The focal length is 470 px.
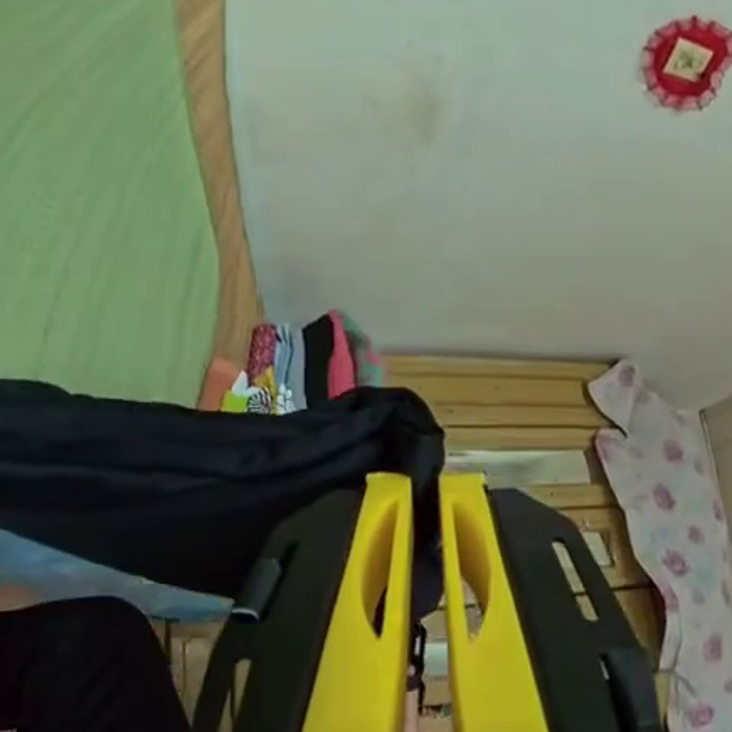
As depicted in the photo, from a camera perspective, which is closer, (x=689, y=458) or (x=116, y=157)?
(x=116, y=157)

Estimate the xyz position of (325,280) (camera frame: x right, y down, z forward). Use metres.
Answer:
(-0.149, -0.317, 1.755)

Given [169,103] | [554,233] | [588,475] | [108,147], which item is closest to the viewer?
[108,147]

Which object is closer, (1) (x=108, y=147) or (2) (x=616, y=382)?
(1) (x=108, y=147)

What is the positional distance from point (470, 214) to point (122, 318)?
3.846 ft

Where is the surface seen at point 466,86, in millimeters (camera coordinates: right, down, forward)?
(229, -725, 1112)

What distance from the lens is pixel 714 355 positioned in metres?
2.21

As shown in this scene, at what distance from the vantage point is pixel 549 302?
1882 millimetres

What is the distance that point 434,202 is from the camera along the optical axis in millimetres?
1456

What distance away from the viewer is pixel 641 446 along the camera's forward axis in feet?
6.47

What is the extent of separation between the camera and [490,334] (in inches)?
81.99

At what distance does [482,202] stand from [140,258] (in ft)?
3.58

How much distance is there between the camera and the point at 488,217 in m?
1.51

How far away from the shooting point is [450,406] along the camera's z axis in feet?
6.69

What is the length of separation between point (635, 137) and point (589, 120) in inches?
6.12

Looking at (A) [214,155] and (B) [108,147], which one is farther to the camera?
(A) [214,155]

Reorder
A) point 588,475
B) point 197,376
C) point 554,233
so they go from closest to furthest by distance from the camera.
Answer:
point 197,376
point 554,233
point 588,475

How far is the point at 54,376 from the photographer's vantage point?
0.44 m

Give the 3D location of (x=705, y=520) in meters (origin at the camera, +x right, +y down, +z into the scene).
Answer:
(1.620, 0.657, 1.789)

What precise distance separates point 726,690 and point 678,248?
76.72 inches

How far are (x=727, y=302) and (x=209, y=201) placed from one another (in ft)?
6.93

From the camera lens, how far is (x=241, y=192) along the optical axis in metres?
1.37

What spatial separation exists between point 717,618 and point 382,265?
2069 millimetres
